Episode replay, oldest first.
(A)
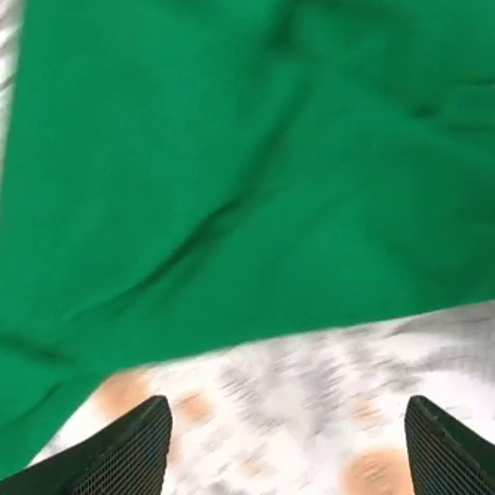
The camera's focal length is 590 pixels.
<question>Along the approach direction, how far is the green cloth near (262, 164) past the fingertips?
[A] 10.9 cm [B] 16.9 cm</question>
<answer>[B] 16.9 cm</answer>
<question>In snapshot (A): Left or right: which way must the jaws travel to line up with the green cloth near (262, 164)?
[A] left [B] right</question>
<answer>[A] left</answer>
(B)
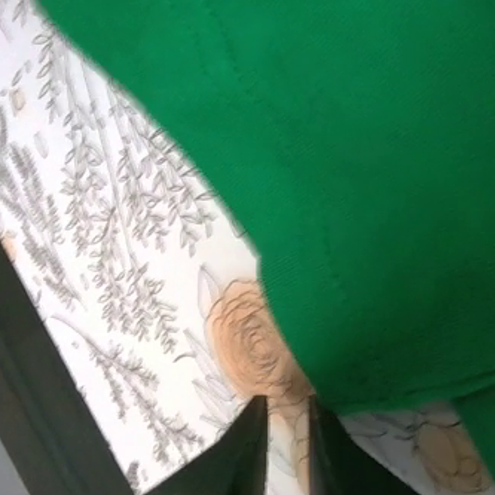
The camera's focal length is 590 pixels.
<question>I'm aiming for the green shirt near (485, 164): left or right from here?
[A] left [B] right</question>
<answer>[B] right</answer>
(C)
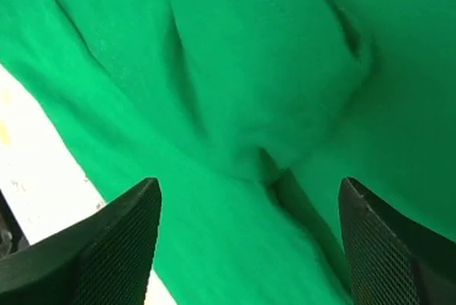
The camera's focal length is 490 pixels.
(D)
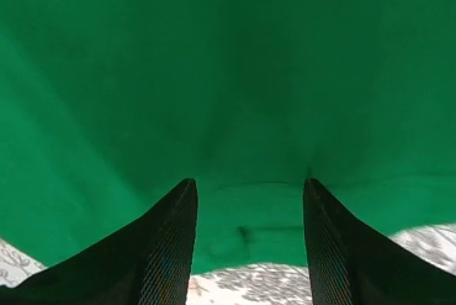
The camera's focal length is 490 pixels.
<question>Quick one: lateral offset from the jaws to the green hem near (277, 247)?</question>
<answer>1.2 cm to the right.</answer>
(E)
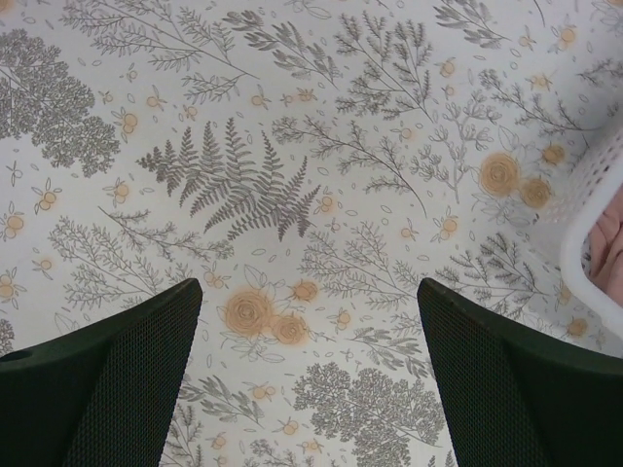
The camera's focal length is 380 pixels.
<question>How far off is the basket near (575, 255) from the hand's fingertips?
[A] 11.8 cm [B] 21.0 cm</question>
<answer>[B] 21.0 cm</answer>
